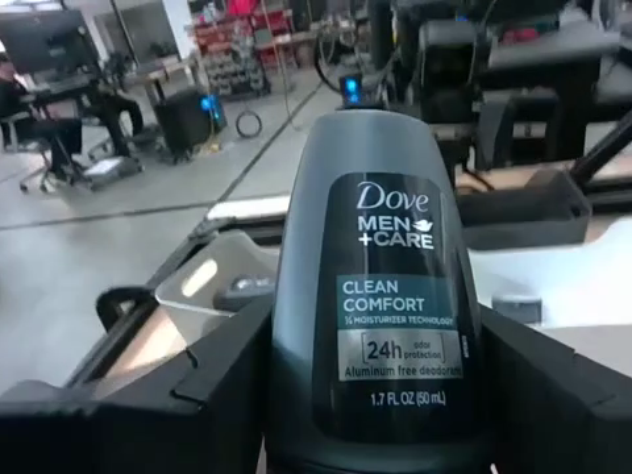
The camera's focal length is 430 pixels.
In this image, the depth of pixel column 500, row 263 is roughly 0.41 meters.
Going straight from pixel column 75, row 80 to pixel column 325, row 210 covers 4.39 meters.
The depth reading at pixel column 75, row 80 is 3.72 meters.
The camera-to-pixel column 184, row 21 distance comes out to 4.65 meters.
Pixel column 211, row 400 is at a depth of 0.06 meters.
